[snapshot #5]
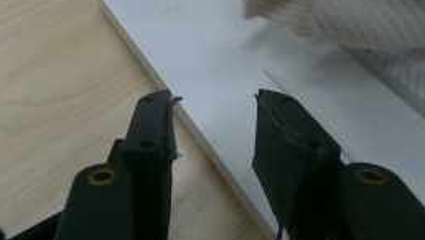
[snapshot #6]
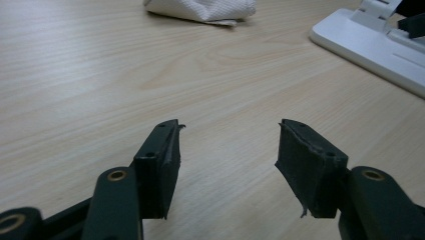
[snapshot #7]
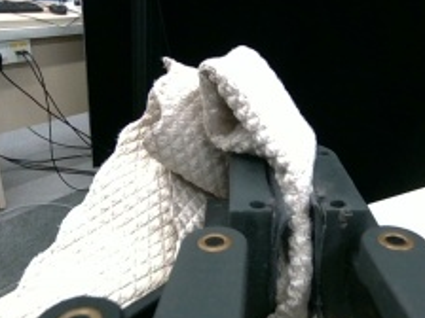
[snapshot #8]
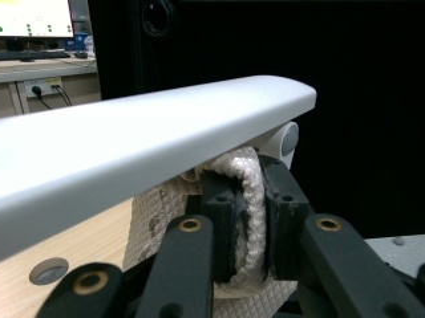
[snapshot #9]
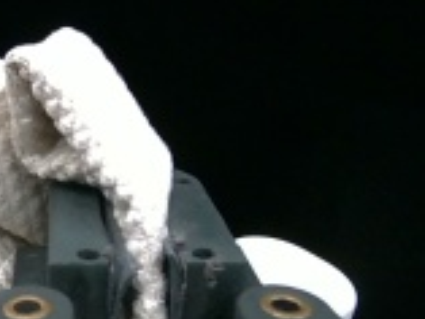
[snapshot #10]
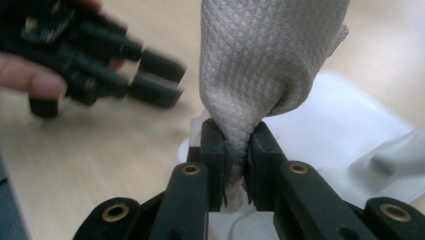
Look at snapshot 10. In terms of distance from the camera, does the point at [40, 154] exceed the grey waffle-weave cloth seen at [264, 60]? Yes.
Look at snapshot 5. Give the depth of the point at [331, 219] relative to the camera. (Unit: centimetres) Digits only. 7.6
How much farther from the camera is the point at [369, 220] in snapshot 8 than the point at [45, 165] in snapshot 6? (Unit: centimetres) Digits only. 88.7
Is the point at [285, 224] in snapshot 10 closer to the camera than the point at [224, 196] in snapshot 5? Yes.
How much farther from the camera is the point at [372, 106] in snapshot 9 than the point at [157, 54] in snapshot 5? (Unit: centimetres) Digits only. 87.9
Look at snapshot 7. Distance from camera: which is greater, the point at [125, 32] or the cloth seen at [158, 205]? point at [125, 32]
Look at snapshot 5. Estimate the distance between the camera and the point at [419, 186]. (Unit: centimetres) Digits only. 12.6
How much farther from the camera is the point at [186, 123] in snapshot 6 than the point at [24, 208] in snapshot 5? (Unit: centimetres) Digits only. 3.3
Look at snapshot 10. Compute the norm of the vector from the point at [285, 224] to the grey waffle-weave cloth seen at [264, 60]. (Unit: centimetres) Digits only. 5.2
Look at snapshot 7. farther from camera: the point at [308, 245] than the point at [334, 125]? No.
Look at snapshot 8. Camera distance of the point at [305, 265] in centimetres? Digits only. 7.3
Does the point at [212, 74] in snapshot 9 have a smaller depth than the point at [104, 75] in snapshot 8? Yes.
